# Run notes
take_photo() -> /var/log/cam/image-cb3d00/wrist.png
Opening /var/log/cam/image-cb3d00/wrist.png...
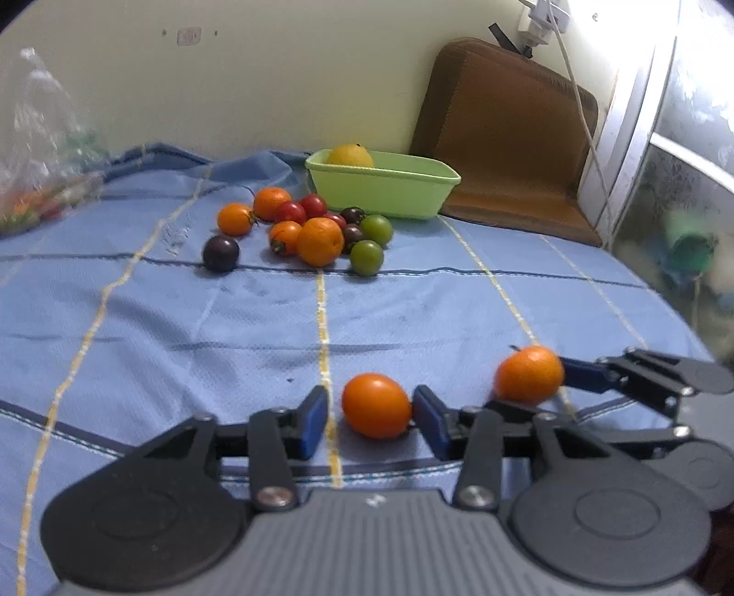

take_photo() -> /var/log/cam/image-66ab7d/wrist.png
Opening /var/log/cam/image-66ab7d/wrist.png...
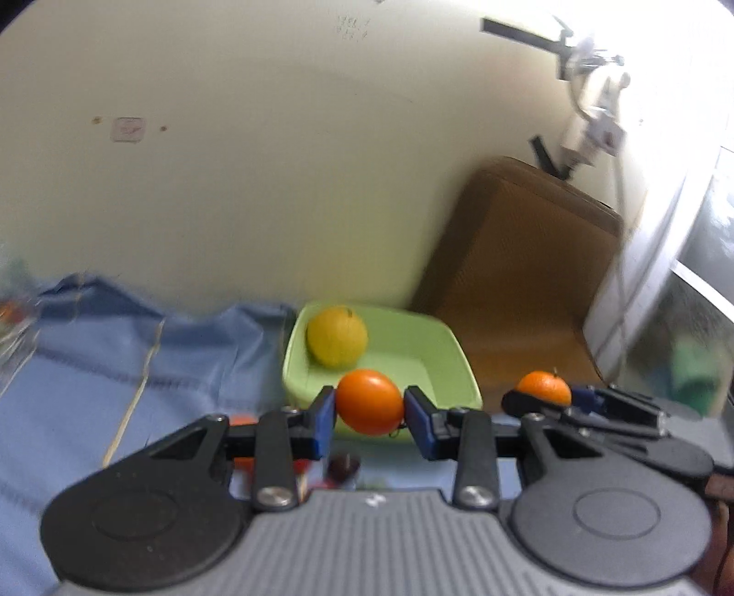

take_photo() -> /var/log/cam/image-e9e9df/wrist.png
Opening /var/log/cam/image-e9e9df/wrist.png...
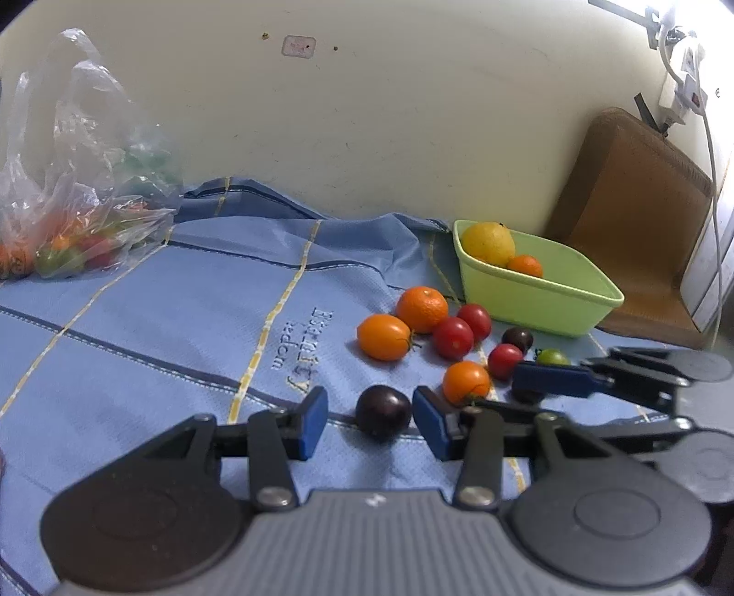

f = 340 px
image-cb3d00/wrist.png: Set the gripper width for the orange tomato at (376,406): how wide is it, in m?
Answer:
Around 0.030 m, I'd say.
